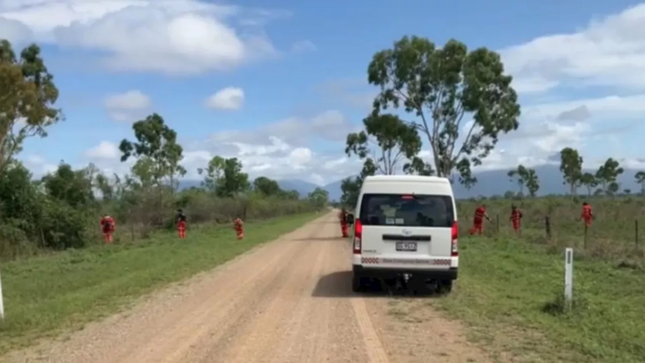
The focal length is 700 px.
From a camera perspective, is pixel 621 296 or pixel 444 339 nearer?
pixel 444 339

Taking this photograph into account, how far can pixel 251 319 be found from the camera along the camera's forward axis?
10.5 meters

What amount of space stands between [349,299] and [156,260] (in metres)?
10.7

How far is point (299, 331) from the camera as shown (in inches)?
372

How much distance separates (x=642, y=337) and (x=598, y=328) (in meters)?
0.60

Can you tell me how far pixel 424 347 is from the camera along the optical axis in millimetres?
8477

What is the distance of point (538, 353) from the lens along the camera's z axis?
797cm

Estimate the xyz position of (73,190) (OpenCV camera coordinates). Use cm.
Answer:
(-1574, 56, 4428)

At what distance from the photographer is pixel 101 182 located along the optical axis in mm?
61344

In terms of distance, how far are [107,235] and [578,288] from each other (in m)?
28.7

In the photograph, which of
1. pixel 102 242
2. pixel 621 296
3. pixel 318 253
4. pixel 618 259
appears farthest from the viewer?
pixel 102 242

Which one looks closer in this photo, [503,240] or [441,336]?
[441,336]

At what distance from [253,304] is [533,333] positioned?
193 inches

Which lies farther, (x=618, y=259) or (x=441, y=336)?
(x=618, y=259)

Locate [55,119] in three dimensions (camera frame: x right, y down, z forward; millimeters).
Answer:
(-13477, -3118, 35344)

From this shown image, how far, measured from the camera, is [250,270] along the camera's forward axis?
706 inches

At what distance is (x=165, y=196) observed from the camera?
56906 millimetres

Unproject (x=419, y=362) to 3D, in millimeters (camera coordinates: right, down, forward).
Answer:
(1062, 1984, 7664)

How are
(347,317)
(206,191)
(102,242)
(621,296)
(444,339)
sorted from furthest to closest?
(206,191) → (102,242) → (621,296) → (347,317) → (444,339)

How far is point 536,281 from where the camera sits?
14.8 metres

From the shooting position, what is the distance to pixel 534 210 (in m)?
46.1

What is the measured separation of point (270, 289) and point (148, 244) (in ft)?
63.2

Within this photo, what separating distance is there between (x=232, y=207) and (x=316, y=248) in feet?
144
